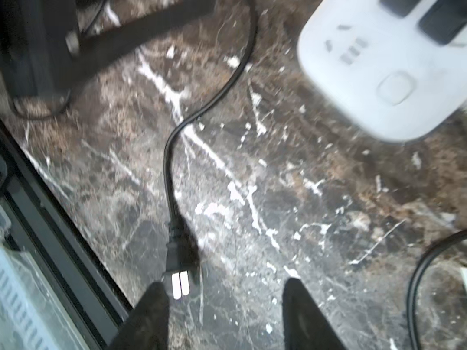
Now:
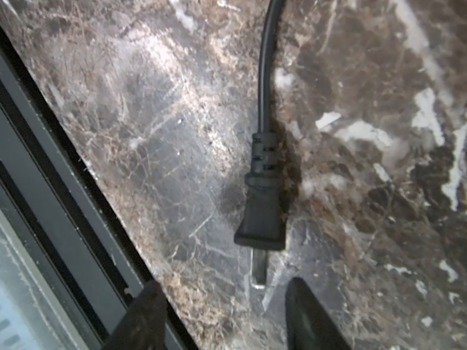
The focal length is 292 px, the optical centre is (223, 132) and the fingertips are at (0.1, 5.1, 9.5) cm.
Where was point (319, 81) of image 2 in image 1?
[192, 191]
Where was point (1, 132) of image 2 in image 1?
[62, 260]
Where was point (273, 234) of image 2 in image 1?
[177, 265]
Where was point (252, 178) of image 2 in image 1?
[169, 244]
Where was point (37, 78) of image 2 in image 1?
[78, 225]
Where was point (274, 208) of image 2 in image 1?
[178, 255]
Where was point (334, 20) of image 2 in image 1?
[189, 164]
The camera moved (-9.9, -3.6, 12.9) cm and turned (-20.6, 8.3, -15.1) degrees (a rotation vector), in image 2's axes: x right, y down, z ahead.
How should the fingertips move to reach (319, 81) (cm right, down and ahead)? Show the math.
In image 1: (192, 191)
Lens distortion: small
Corrected for the turn = (192, 191) rotated by (20.6, -8.3, 15.1) degrees = (148, 70)
Disparity in x = 148 - 319 = -171 px
Pixels from centre = 148 - 223 = -75 px
Depth = (focal length · move right - pixels from centre · move ahead) / disparity = (292 · (-9.9) - (-75) · 12.9) / (-171) = (-2890.8 - (-967.5)) / (-171) = -1923.3 / (-171) = 11.2 cm
Right of the camera ≈ 3.7 cm
Down from the camera ≈ -1.8 cm
Offset = (right, down, depth) - fingertips = (3.7, -1.8, 11.2) - (0.1, 5.1, 9.5) = (3.6, -6.9, 1.7) cm
If I closed now, would that point be between the fingertips? no
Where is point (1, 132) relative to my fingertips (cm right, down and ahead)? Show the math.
In image 1: (62, 260)
Lens distortion: small, but non-square pixels can throw off triangulation
Estimated depth ≈ 15.8 cm
Right of the camera = (x - centre x) · depth / focal length = (1 - 223) · 15.8 / 292 = -12.0 cm
Down from the camera = (y - centre y) · depth / focal length = (132 - 132) · 15.8 / 292 = 0.0 cm
Offset = (right, down, depth) - fingertips = (-12.0, 0.0, 15.8) - (0.1, 5.1, 9.5) = (-12.1, -5.1, 6.3) cm
If I closed now, would that point be between the fingertips? no
